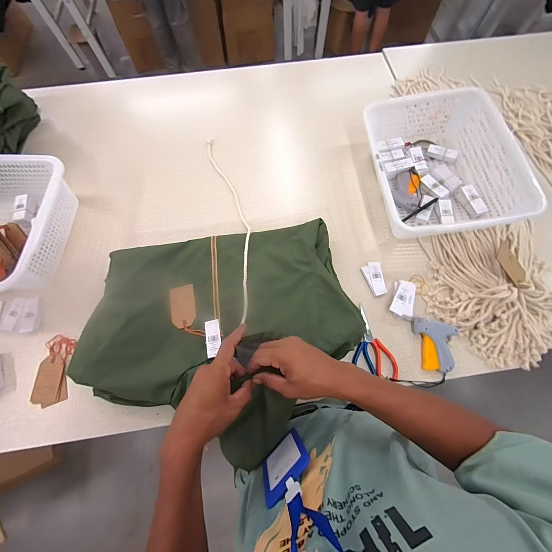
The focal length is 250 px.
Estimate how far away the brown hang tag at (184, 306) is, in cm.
58.6
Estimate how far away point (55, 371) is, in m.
0.580
